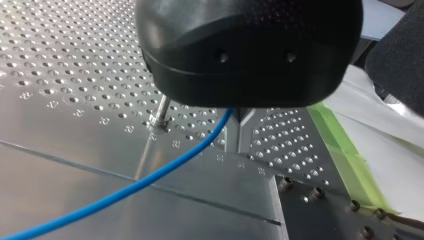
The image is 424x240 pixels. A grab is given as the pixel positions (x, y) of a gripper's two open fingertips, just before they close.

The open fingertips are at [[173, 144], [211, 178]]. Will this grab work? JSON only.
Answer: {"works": true}

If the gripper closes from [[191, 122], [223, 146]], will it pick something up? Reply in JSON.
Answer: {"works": false, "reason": "misses"}

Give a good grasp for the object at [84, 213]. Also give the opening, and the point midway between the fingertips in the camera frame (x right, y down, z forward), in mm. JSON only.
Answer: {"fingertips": [[128, 162], [178, 200]], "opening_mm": 45, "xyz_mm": [-43, 35, 207]}

